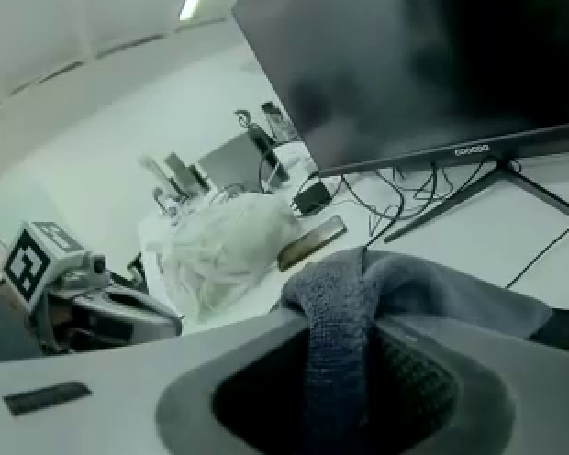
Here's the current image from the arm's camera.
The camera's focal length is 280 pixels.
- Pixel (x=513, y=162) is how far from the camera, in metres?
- 0.322 metres
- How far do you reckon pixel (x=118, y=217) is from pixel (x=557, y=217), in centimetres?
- 415.5 centimetres
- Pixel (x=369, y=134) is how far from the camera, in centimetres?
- 37.9 centimetres
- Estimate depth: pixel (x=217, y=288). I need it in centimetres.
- 58.6 centimetres
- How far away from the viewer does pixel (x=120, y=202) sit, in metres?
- 3.564 metres
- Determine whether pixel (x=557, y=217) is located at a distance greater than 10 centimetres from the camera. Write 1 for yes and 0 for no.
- 1
